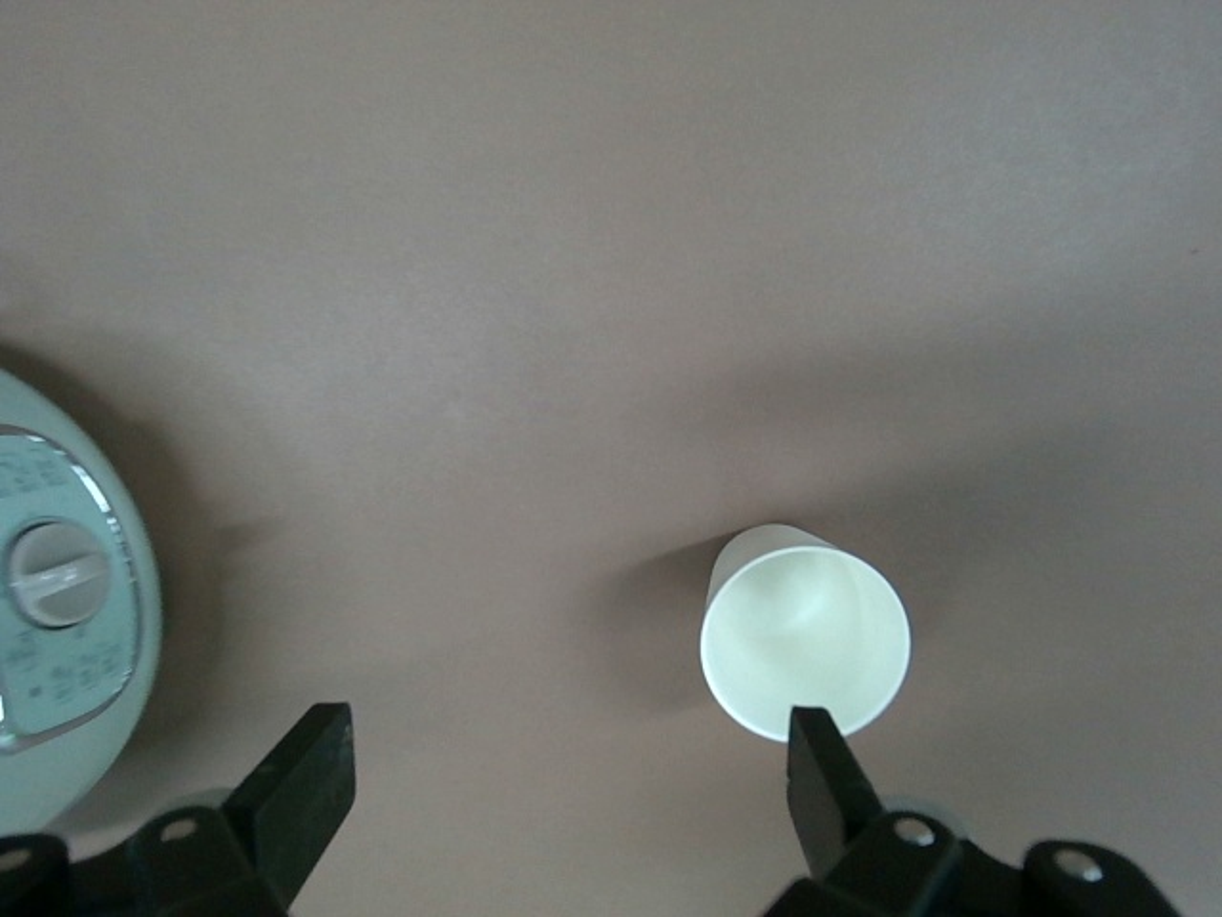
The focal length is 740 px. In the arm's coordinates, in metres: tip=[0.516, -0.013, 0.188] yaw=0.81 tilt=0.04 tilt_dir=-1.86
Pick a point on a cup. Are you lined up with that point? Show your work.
Cup: pixel (804, 629)
Spot straight below the gripper: (609, 554)
Offset right in the picture ≈ 0.092 m
Offset up in the picture ≈ -0.037 m
Picture right, in the arm's axes = (cos(yaw), sin(yaw)) = (cos(0.81), sin(0.81)) = (0.689, 0.724)
Picture up, in the arm's axes = (-sin(yaw), cos(yaw)) = (-0.724, 0.689)
Move = offset right × picture right + offset up × picture up = 0.092 × (0.689, 0.724) + (-0.037) × (-0.724, 0.689) = (0.090, 0.041) m
Goal = tip + move = (0.516, -0.013) + (0.090, 0.041) = (0.606, 0.028) m
Distance to move = √(0.090² + 0.041²) = 0.099 m
Lined up (within 0.02 m)? 0.099 ≥ 0.02, so no
